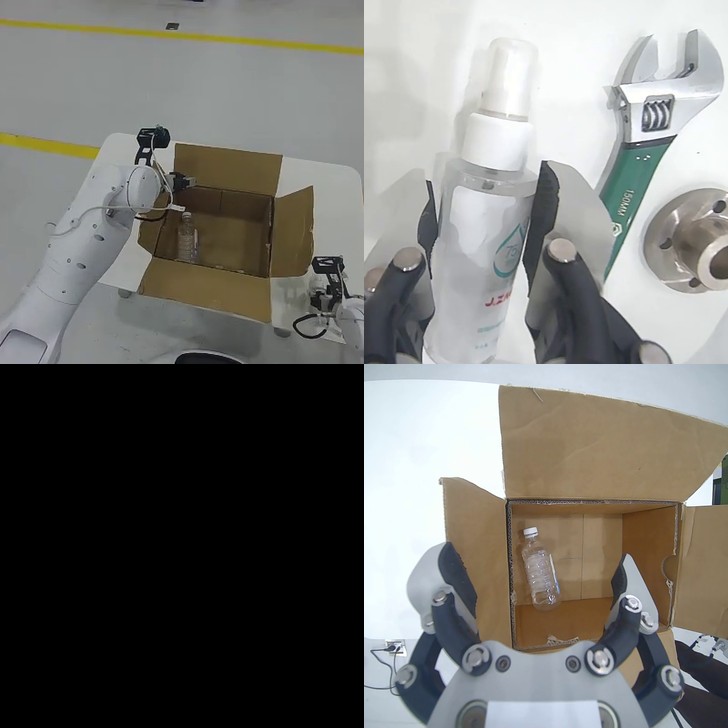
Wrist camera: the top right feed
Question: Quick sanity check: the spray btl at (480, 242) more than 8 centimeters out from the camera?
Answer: yes

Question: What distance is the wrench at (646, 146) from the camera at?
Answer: 14.3 centimeters

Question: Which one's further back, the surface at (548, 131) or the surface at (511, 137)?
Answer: the surface at (548, 131)

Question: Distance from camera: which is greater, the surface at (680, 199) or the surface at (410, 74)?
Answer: the surface at (680, 199)

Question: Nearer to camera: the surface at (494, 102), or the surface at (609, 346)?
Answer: the surface at (609, 346)

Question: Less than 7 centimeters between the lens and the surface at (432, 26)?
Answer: no

